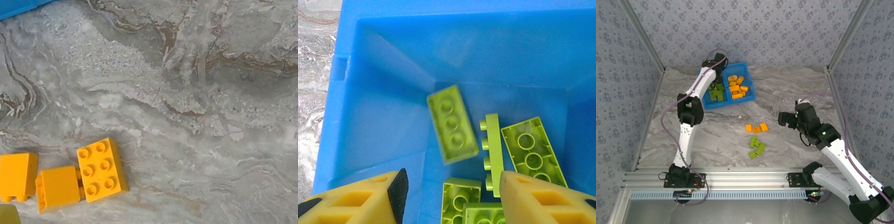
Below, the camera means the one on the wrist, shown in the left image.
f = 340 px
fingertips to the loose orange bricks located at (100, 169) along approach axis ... 0.161 m.
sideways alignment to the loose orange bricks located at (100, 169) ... Left: 0.071 m.
